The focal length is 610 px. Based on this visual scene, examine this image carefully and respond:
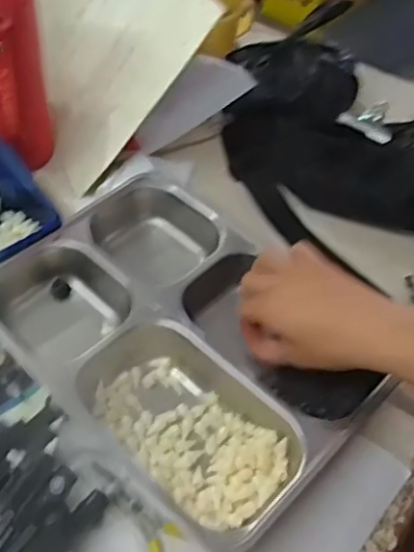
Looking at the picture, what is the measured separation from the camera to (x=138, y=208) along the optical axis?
54.9 centimetres

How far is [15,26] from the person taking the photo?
1.586 feet

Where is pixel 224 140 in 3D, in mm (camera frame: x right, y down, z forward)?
(15, -142, 647)

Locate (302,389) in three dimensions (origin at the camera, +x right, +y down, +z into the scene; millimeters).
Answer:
(68, 84, 464)

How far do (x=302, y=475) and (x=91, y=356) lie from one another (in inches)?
6.44

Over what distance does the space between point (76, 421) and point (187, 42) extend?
1.076 ft

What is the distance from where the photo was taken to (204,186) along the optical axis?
59.5 cm

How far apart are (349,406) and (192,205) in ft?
0.691

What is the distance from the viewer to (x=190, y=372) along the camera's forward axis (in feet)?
1.522

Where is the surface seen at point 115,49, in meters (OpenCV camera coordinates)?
(-0.091, -0.219, 0.587)

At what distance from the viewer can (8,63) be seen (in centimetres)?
48.4

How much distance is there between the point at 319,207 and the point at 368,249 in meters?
0.060

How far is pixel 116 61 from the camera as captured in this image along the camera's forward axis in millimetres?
581

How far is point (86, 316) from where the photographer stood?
1.624 feet

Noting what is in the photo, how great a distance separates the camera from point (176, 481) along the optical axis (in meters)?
0.410

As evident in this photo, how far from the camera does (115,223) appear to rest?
0.537 m
